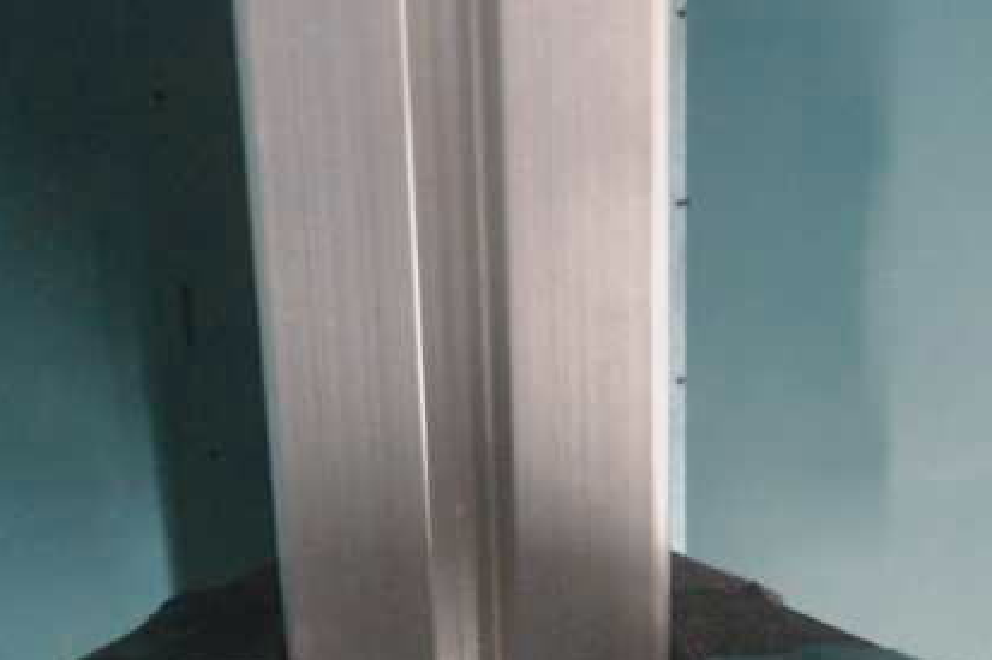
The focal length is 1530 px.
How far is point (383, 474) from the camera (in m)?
0.114
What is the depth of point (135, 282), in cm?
16.0
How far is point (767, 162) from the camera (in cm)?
15.7
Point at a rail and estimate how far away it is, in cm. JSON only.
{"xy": [464, 303], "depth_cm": 11.4}
